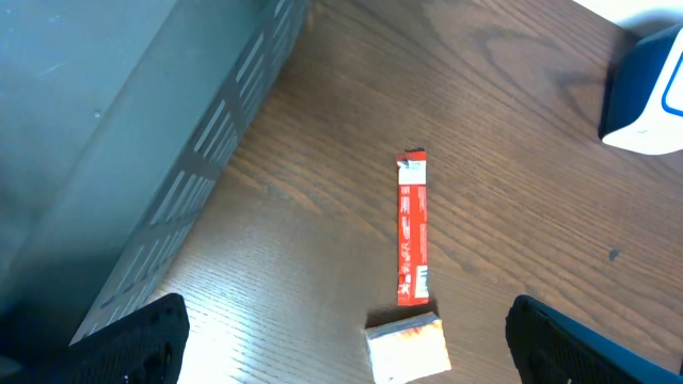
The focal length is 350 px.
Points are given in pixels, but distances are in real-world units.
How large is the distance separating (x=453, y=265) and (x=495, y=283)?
5.4cm

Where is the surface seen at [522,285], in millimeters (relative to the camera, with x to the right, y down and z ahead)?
(197, 103, 382)

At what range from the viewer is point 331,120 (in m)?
0.354

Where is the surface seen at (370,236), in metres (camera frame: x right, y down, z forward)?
(0.027, 0.045, 0.355)

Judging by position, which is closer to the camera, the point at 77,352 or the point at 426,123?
the point at 77,352

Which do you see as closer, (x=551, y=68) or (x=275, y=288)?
(x=275, y=288)

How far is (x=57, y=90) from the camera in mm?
274

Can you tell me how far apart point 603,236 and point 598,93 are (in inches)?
6.75

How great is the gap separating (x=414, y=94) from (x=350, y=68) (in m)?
0.074

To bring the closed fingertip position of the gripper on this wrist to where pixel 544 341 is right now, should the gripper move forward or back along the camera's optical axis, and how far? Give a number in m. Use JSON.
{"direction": "back", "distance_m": 0.017}

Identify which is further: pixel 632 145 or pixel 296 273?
pixel 632 145

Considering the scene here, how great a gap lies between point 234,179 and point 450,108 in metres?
0.241

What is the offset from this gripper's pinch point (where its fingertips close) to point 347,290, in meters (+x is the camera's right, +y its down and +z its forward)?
(0.004, 0.065, 0.253)

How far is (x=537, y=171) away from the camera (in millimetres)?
393

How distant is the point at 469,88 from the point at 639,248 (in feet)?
0.933

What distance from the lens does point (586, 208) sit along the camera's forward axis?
0.401 metres

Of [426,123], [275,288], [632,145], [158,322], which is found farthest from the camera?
[632,145]

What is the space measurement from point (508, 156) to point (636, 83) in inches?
6.02

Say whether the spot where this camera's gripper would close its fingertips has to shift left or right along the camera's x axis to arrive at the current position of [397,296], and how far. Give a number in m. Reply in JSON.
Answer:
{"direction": "right", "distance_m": 0.055}

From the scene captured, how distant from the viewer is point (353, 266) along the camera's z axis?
35.0 cm

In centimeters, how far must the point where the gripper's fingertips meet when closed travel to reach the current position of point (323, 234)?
25.2

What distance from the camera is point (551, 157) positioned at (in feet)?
1.302

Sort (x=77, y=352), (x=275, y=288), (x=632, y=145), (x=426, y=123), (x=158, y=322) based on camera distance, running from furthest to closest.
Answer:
(x=632, y=145), (x=426, y=123), (x=275, y=288), (x=158, y=322), (x=77, y=352)

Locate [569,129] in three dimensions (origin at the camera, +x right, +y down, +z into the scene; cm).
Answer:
(26.4, -7.3, 40.3)

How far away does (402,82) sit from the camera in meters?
0.370

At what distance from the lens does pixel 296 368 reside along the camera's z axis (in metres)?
0.335

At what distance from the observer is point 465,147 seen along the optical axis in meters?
0.379
